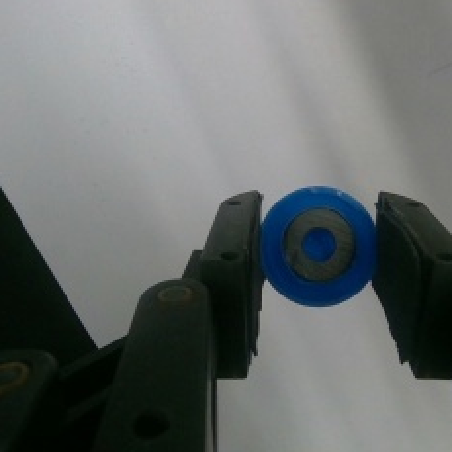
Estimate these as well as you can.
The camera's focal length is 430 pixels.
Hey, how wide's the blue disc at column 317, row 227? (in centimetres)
2.4 cm.
